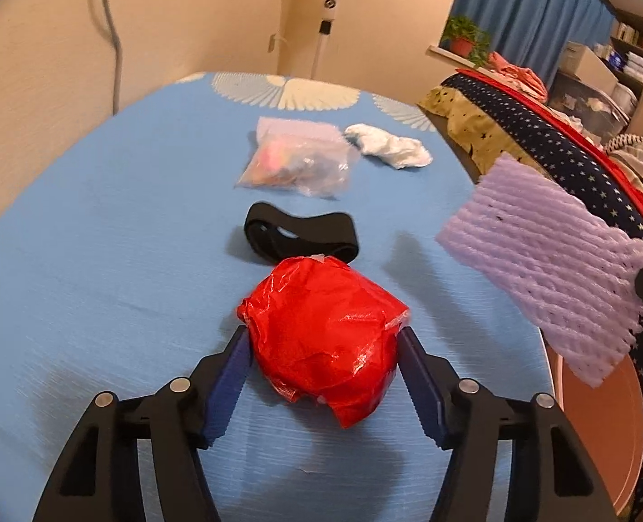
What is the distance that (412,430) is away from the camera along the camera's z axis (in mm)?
113

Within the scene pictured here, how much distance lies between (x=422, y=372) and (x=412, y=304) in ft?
0.281

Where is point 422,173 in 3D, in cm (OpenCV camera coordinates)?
(11.1, -9.7, 28.4)

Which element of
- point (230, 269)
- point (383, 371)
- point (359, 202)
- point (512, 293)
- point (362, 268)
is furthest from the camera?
point (359, 202)

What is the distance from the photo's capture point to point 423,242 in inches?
8.14

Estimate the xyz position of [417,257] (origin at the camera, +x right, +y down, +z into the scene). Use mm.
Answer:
(69, -2, 194)

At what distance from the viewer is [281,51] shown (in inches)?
44.14

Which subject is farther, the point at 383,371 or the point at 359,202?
the point at 359,202

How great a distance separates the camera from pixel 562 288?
0.106 metres

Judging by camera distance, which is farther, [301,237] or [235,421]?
[301,237]

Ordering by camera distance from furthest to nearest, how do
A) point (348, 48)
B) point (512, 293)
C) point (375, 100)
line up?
point (348, 48), point (375, 100), point (512, 293)

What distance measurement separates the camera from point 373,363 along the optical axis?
98mm

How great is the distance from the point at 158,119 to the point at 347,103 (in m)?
0.289

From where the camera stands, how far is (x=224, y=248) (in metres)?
0.166

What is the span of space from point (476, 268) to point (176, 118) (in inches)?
13.56

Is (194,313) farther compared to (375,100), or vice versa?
(375,100)

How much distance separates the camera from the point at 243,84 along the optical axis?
0.395 metres

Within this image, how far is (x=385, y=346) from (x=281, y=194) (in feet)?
0.487

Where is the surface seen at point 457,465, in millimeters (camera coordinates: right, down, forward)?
(30, 46, 45)

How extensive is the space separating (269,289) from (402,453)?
0.100m

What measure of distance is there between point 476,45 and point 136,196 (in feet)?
6.394

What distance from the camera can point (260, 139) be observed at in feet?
0.788

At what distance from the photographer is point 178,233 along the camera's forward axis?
16.6cm
